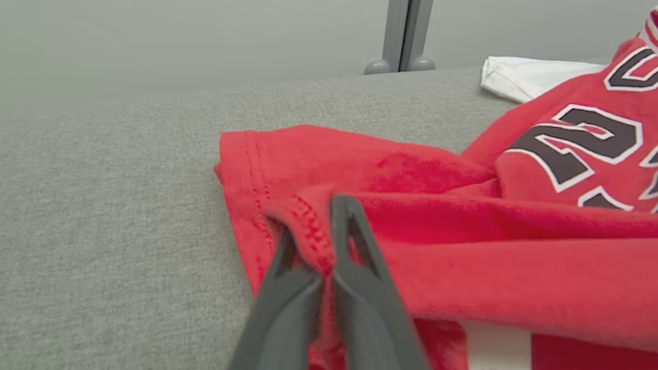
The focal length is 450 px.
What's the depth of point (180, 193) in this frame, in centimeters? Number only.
21.9
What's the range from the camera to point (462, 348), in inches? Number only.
4.5
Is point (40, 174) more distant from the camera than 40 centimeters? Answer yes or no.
no
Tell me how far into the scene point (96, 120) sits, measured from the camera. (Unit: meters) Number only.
0.289
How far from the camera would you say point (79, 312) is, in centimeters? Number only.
16.5
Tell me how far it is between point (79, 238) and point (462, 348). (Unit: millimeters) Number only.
164
